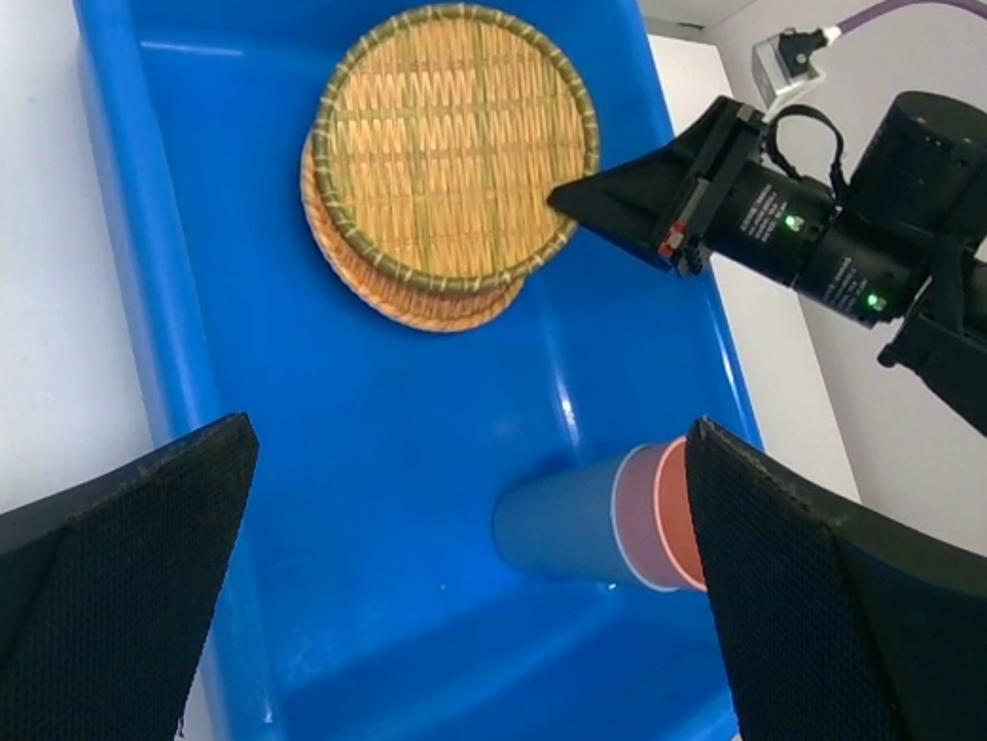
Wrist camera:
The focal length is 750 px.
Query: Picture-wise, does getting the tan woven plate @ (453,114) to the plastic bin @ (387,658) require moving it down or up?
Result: down
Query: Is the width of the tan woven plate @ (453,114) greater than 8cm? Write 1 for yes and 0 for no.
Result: 1
